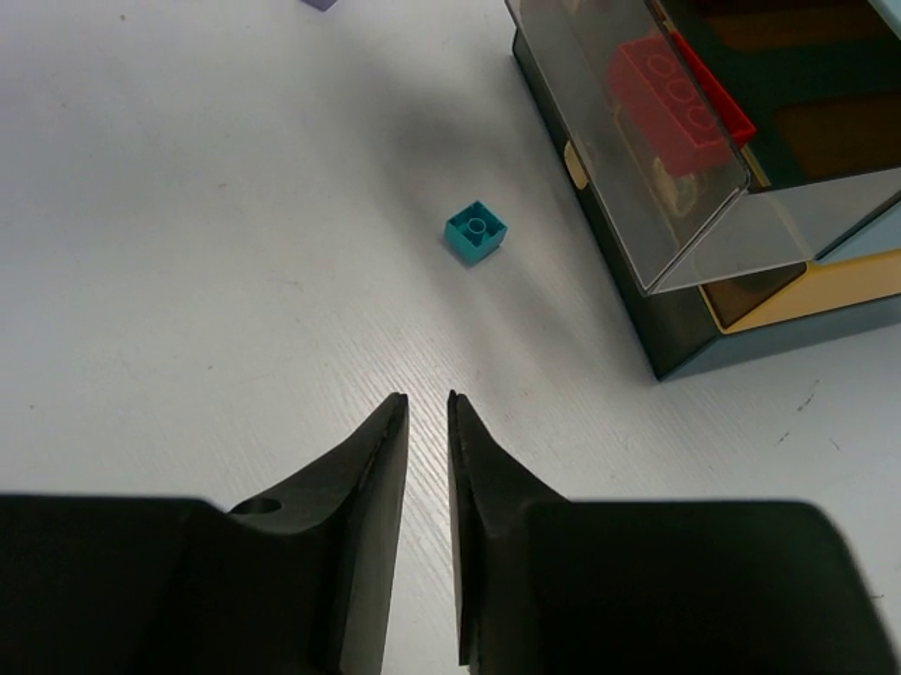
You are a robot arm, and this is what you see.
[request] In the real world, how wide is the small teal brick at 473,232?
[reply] 3.9 cm
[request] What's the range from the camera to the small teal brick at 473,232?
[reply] 39.1 cm
